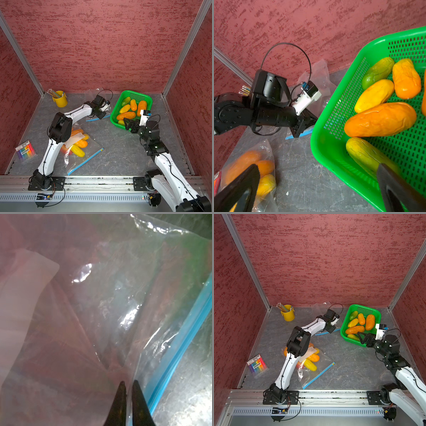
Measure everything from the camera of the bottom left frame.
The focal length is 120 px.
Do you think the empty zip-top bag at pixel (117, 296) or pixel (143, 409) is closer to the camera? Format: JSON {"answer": "pixel (143, 409)"}
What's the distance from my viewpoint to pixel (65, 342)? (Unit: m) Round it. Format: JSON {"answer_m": 0.12}
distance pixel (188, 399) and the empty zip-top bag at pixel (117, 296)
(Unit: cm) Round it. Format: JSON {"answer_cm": 10}
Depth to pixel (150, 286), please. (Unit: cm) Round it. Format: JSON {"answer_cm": 10}
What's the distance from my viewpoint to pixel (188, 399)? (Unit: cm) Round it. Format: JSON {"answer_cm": 9}
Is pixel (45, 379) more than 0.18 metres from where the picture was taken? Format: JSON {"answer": false}
